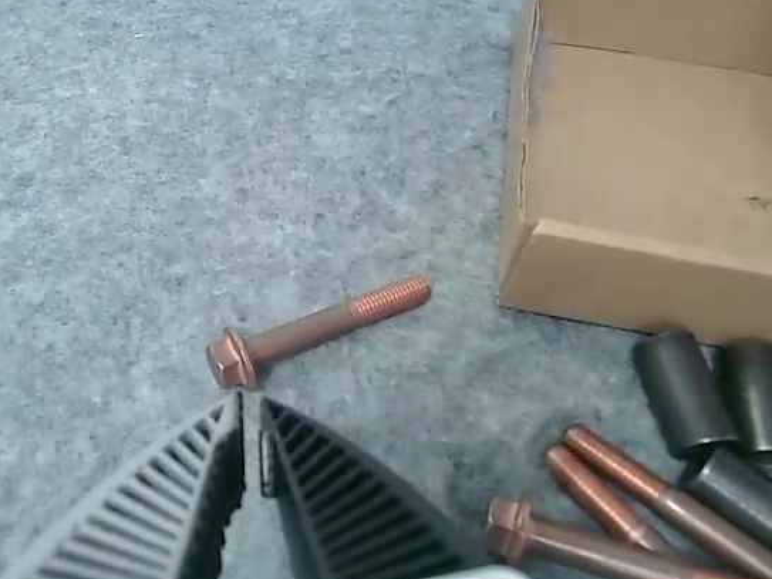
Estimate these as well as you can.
Q: Kindly provide the distance between the bunched bolts at x=604, y=500 and the sleeves at x=701, y=397. Measure in centimetres. Format: JSON
A: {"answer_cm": 4.0}
Q: Roughly how long would you say the sleeves at x=701, y=397 is (centimetres)? Format: JSON
A: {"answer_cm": 3.3}
Q: How far back from the lens is the sleeves at x=701, y=397 (centimetres)? Format: JSON
A: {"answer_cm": 17.6}
